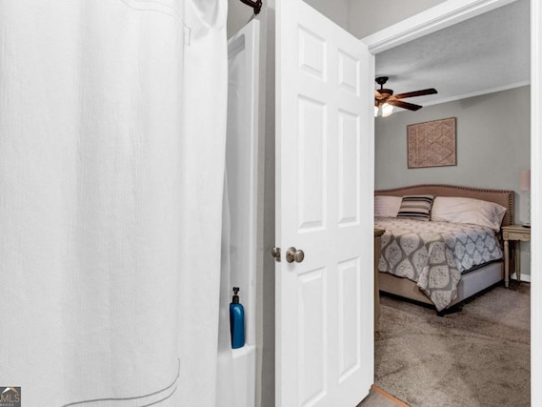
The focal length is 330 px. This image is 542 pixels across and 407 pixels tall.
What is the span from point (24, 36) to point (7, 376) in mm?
854

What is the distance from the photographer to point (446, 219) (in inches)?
186

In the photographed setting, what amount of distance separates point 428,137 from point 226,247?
4.96 meters

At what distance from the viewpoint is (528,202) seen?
14.4 feet

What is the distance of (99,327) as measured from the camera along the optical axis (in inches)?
37.7

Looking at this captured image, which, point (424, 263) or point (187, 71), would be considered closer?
point (187, 71)

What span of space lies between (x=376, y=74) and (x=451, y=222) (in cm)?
228

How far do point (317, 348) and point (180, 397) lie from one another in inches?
25.9

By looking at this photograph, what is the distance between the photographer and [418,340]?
8.86ft

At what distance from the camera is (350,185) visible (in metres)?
1.74

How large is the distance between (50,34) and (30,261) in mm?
608

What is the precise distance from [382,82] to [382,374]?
10.6ft

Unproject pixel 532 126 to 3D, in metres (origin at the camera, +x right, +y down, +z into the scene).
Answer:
(1.09, -0.32, 1.38)

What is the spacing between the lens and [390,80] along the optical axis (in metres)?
4.32

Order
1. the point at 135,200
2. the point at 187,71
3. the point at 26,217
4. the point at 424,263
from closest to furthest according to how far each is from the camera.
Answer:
the point at 26,217 → the point at 135,200 → the point at 187,71 → the point at 424,263

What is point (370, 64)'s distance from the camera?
2.00m

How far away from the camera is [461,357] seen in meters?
2.42

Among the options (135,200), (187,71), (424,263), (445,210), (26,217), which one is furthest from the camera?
(445,210)

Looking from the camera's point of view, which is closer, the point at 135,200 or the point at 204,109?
the point at 135,200

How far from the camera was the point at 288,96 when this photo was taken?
53.6 inches

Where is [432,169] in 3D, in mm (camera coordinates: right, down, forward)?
(2658, -564, 5412)

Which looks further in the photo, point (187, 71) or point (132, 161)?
point (187, 71)

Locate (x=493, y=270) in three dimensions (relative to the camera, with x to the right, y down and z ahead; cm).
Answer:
(274, 82, 407)
